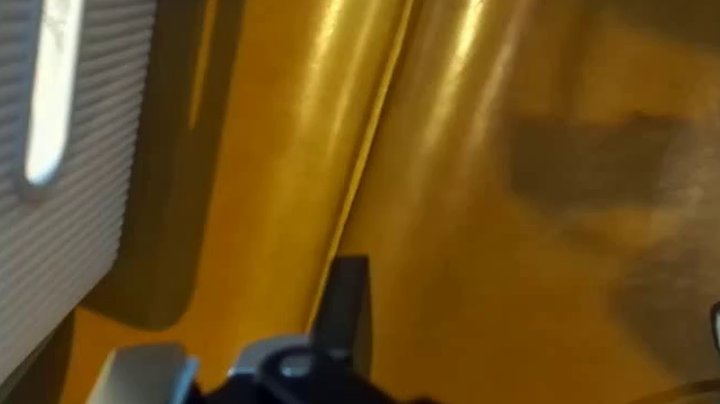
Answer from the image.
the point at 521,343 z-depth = 38 cm
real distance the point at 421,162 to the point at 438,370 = 10 cm
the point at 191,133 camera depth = 39 cm
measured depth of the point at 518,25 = 35 cm
